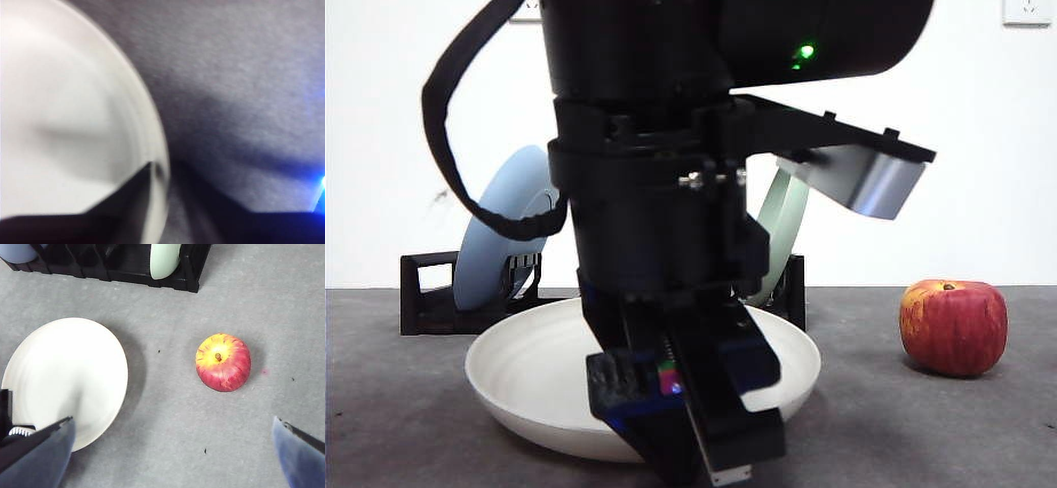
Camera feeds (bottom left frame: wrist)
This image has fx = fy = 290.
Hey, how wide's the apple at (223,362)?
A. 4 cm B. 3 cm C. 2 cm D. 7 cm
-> D. 7 cm
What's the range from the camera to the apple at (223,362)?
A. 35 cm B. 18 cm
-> A. 35 cm
